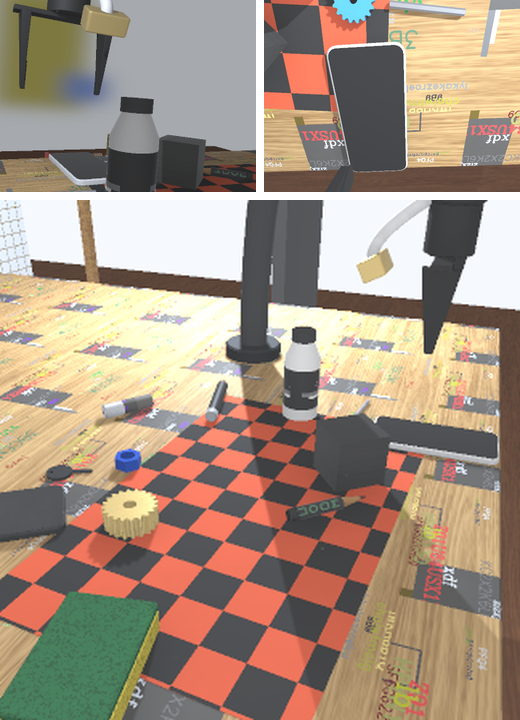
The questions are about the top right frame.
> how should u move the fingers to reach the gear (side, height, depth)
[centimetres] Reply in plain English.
I'd say 5.8cm left, 7.7cm up and 10.2cm forward.
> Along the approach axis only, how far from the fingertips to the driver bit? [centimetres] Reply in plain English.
Roughly 10.6cm ahead of the tips.
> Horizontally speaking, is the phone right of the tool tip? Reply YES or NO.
NO
